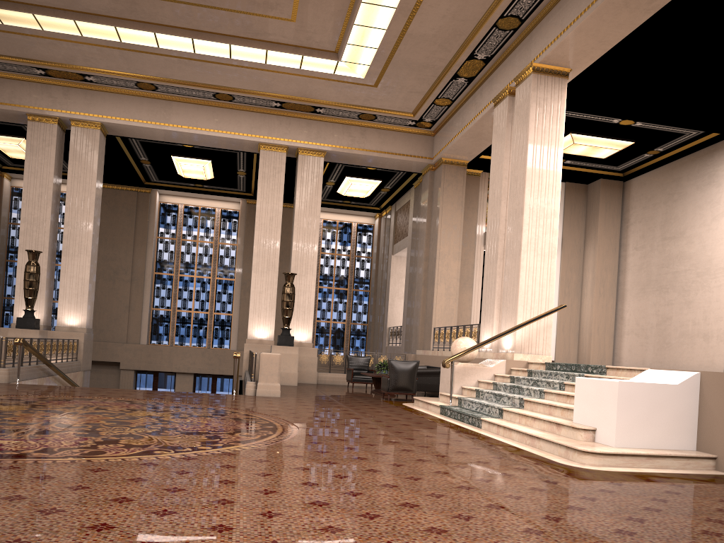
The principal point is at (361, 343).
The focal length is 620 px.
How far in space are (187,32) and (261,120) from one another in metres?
3.69

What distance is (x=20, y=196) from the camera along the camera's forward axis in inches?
881

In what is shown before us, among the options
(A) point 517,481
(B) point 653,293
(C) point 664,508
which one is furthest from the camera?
(B) point 653,293

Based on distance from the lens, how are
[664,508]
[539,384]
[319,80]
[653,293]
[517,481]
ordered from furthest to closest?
[653,293] → [319,80] → [539,384] → [517,481] → [664,508]

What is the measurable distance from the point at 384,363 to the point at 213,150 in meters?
8.62

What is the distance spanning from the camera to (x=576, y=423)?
687 centimetres

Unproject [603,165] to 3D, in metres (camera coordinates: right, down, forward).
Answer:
(6.65, -4.90, 17.15)

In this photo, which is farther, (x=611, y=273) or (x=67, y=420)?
(x=611, y=273)

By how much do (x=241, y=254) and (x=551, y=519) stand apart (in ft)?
68.2

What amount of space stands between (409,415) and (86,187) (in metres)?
11.2

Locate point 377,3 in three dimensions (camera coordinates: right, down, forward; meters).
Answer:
(0.29, -6.21, 11.38)

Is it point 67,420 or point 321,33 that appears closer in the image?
point 67,420

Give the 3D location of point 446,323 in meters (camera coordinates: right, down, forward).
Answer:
(2.30, -0.53, 16.98)

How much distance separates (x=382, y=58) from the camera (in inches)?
531

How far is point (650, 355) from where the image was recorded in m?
16.4

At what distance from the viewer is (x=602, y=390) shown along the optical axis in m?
6.49

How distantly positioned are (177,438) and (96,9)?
1062cm

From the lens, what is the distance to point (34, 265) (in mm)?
14378

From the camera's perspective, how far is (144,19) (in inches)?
502

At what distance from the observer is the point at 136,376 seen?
22.7 m

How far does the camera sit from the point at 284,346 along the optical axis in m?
15.6

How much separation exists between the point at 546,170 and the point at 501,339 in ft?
10.5

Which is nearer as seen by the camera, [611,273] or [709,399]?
[709,399]
